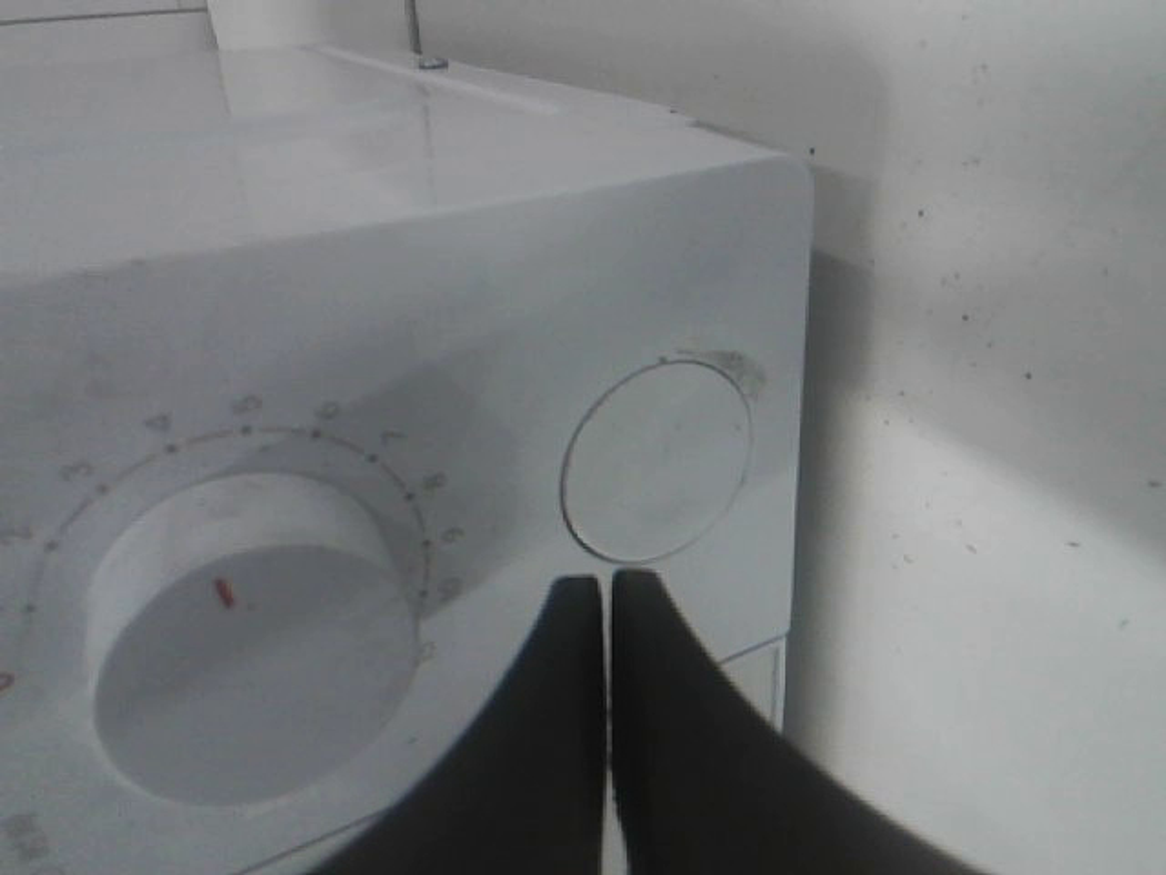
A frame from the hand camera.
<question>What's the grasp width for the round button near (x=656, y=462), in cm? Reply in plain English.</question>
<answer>The width across the round button near (x=656, y=462) works out to 3.4 cm.</answer>
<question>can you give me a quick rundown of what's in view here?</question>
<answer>a white appliance with a control panel sits next to a pale wall or surface dotted with small dark specks. the panel has numbered markings and round controls on it, and there's a smudge on its front. two dark gripper fingers poke in from the bottom of the frame.</answer>
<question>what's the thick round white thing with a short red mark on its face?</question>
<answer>a control knob</answer>
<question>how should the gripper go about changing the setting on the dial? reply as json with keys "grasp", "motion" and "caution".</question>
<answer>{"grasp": "close the fingers on opposite sides of the dial's rim", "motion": "rotate it gently about its center until the red mark lines up with the wanted number", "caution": "don't squeeze hard or force it past a stop"}</answer>
